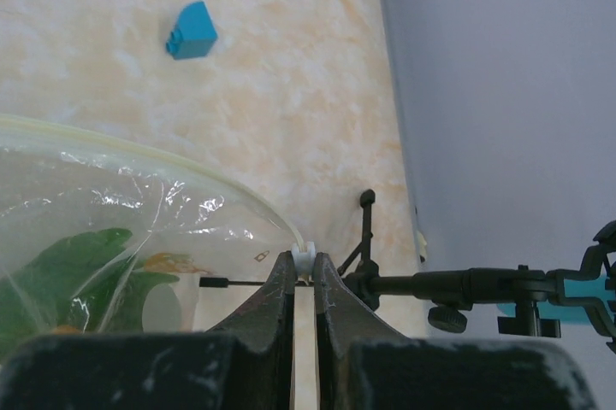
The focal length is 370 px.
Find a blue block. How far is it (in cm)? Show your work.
Location: (192, 29)
Opposite edges: (175, 24), (213, 42)
Apparent span = √((213 - 175)² + (42 - 24)²) = 42 px
Physical span ≈ 3.1 cm
Distance from the camera = focal length × physical span / apparent span = 370 × 3.1 / 42 = 27.3 cm
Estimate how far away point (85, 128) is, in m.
0.258
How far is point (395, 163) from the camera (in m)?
0.437
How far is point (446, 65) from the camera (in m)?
0.464
